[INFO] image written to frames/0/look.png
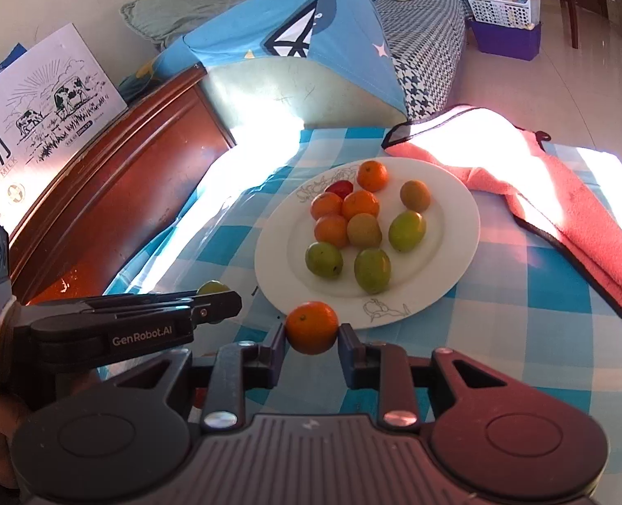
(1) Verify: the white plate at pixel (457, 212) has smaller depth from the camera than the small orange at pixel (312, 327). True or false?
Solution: False
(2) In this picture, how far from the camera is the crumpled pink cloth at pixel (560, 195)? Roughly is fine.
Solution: Roughly 17 centimetres
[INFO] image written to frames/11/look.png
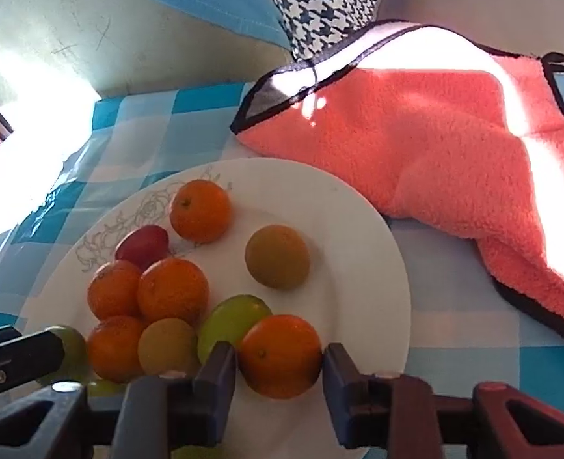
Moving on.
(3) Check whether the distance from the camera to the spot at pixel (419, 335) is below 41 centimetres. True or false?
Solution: True
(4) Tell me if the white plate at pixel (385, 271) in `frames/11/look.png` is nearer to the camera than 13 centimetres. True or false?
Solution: False
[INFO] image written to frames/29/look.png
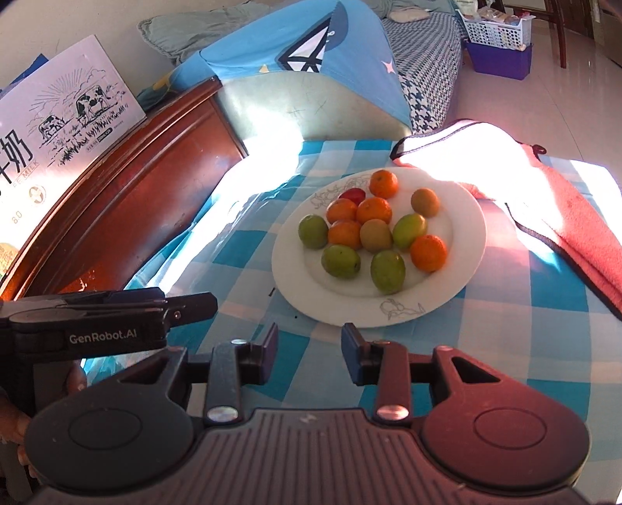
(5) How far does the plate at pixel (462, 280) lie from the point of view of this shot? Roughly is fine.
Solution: Roughly 19 centimetres
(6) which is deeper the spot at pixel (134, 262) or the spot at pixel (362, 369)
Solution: The spot at pixel (134, 262)
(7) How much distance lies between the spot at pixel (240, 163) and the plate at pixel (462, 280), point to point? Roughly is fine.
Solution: Roughly 44 centimetres
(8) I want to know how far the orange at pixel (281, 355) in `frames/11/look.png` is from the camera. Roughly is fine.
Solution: Roughly 13 centimetres
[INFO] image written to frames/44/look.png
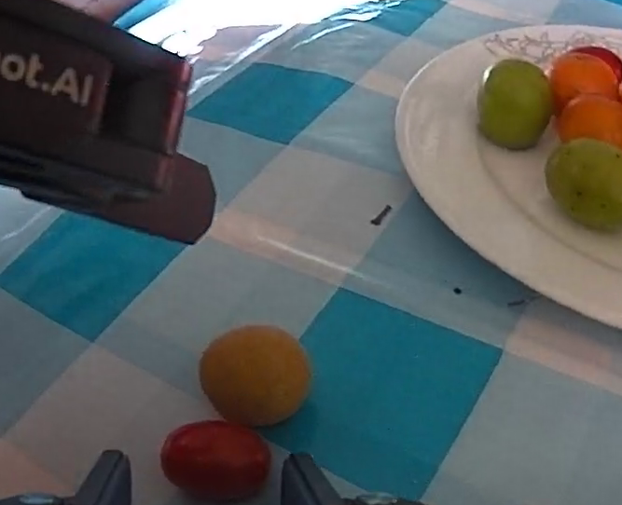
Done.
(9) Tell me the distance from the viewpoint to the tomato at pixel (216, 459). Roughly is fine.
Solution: Roughly 16 centimetres
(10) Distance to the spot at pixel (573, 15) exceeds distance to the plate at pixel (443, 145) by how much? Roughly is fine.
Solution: Roughly 11 centimetres
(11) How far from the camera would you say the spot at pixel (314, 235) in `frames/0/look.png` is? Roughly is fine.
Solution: Roughly 26 centimetres
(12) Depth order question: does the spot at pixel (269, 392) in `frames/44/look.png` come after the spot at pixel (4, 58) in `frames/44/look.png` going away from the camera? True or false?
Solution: True
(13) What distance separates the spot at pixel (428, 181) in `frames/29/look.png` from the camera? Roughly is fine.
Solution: Roughly 28 centimetres
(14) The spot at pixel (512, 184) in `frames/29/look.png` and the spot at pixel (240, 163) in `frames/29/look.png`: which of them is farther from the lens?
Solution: The spot at pixel (240, 163) in `frames/29/look.png`
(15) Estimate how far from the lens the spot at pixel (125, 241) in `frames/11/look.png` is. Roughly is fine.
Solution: Roughly 24 centimetres
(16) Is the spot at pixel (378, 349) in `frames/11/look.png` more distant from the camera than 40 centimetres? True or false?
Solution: False
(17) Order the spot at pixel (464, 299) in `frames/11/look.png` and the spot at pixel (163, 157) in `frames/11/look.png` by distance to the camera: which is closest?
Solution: The spot at pixel (464, 299) in `frames/11/look.png`
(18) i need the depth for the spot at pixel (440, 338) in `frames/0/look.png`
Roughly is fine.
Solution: Roughly 19 centimetres
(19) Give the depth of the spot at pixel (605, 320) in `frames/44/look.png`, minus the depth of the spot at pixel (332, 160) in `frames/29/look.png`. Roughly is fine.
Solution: -23 centimetres
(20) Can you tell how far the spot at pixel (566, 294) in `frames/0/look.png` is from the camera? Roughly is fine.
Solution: Roughly 16 centimetres
